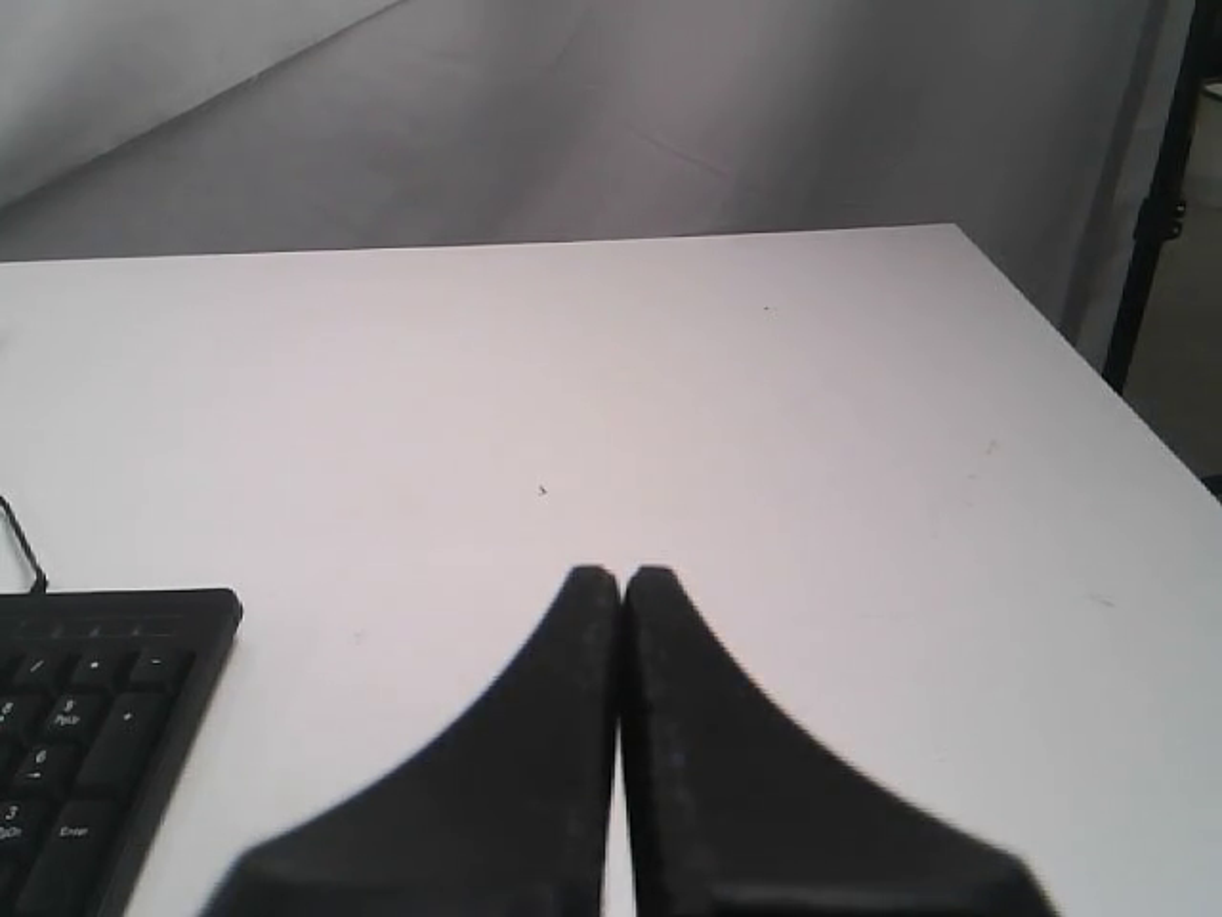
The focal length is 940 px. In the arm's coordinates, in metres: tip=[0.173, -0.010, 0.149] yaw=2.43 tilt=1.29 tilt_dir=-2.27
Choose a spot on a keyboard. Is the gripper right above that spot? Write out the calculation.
Keyboard: pixel (86, 736)
Where the gripper would land: below the picture
Offset right in the picture ~ -0.170 m
Offset up in the picture ~ 0.108 m
Picture right, in the arm's axes = (cos(yaw), sin(yaw)) = (cos(2.43), sin(2.43)) = (-0.757, 0.653)
Picture up, in the arm's axes = (-sin(yaw), cos(yaw)) = (-0.653, -0.757)
Move = offset right * picture right + offset up * picture up = -0.170 * (-0.757, 0.653) + 0.108 * (-0.653, -0.757) = (0.058, -0.193) m
Target = tip + move = (0.173, -0.010) + (0.058, -0.193) = (0.231, -0.203) m
Distance to move = sqrt(0.058**2 + (-0.193)**2) = 0.202 m
Lined up (within 0.02 m)? 0.202 >= 0.02, so no
